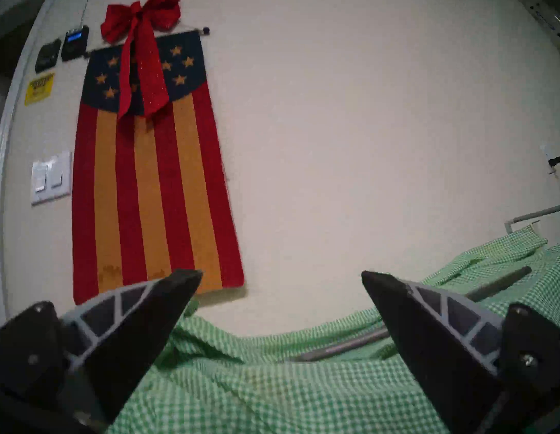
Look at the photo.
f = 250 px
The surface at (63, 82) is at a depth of 568 mm.
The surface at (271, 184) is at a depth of 573 mm.
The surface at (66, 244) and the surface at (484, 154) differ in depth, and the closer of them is the surface at (66, 244).
